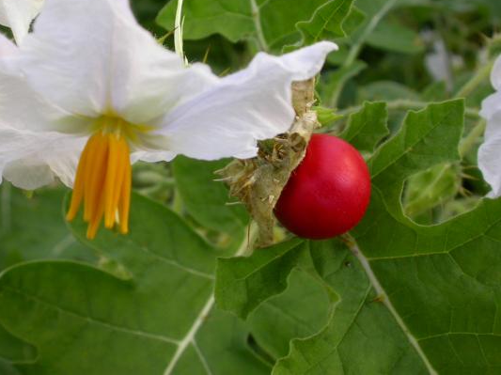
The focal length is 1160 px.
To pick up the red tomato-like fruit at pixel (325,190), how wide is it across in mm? 14 mm
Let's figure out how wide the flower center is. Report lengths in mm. 7 mm
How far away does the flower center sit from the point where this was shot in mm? 146 mm
